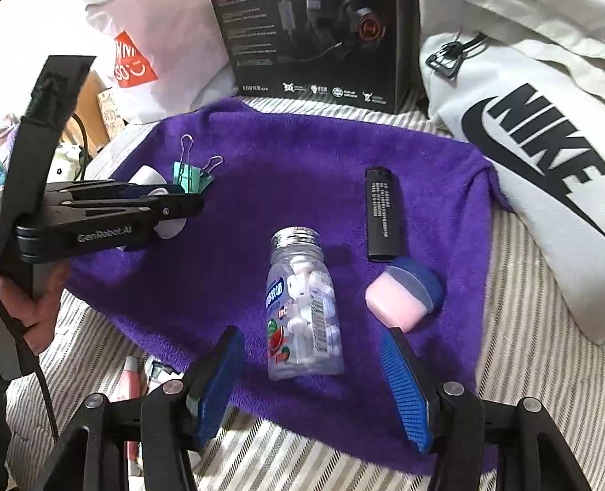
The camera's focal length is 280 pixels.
relative depth the point at x=430, y=112 wrt the point at x=441, y=39: 2.1 inches.
the point at x=442, y=258 camera depth: 6.5 inches.
the point at x=503, y=388 depth from viewpoint: 4.7 inches.
depth reading for the point at x=108, y=318: 5.9 inches.
the point at x=324, y=458 or the point at x=147, y=207 farther away: The point at x=147, y=207.
line length the point at x=108, y=318 to the point at x=430, y=112: 12.7 inches.
